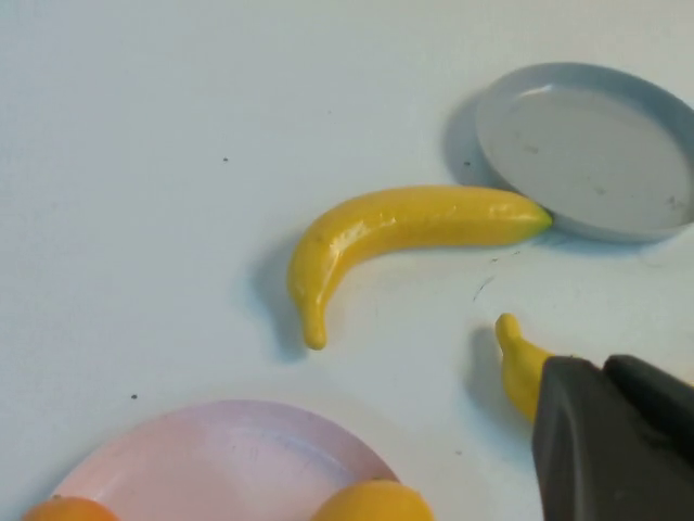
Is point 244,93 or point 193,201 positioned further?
point 244,93

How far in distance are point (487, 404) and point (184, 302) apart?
0.185m

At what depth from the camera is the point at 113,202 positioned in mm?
441

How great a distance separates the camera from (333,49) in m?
0.565

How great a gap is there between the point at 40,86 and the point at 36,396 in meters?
0.280

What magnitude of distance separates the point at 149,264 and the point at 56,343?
0.234ft

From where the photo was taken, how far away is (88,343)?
1.221ft

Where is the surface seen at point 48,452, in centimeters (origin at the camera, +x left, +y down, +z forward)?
(14.8, 9.2, 33.2)

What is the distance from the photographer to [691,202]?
456 millimetres

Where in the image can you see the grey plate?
(590, 147)

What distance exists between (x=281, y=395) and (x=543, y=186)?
0.241 metres

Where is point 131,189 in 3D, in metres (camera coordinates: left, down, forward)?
(0.144, -0.055, 0.450)

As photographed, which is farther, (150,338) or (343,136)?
(343,136)

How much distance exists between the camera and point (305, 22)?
591mm

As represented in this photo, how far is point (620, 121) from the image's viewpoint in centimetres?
51.1

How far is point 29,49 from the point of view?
55.0 centimetres

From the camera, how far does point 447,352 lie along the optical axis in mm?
378

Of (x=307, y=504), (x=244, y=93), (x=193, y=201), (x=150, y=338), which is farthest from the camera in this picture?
(x=244, y=93)
